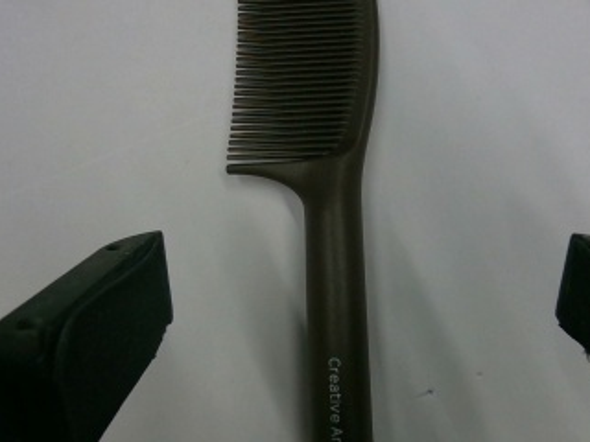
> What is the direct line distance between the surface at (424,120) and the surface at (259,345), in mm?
99 mm
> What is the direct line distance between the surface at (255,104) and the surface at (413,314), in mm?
92 mm
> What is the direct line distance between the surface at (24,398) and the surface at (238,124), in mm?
107 mm
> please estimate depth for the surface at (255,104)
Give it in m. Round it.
0.14 m
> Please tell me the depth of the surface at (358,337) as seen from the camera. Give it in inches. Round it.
5 in
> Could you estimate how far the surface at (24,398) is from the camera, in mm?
56 mm
